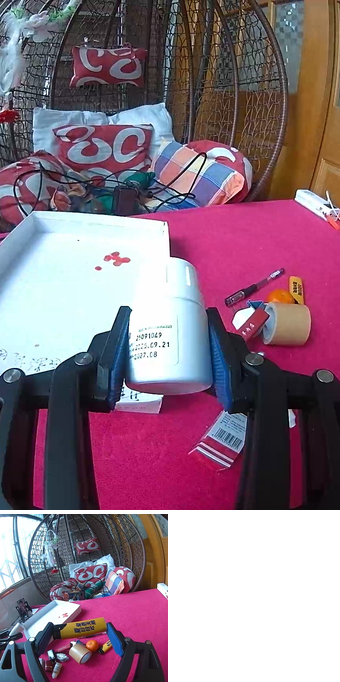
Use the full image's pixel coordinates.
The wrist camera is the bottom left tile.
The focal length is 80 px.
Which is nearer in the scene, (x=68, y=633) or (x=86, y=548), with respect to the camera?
(x=68, y=633)

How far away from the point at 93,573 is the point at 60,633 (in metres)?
0.83

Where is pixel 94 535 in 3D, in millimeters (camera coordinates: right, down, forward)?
(136, -759, 747)

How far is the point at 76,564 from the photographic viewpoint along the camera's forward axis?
0.96 meters

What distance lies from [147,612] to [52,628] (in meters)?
0.36

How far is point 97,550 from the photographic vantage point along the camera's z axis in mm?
898

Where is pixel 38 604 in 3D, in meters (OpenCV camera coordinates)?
(-0.511, 0.071, 0.798)

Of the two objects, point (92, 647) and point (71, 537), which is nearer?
point (92, 647)

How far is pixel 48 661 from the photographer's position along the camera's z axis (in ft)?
0.58

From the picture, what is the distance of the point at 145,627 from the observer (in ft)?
0.69

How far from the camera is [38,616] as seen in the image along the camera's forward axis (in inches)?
17.83

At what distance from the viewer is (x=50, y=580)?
0.79m

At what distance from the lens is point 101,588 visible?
0.70m

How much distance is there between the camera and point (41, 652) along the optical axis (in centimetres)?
5.6

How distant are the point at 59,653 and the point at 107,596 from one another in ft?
1.31

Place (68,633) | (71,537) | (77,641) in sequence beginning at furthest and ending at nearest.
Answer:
(71,537), (77,641), (68,633)

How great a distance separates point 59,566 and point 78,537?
468 millimetres
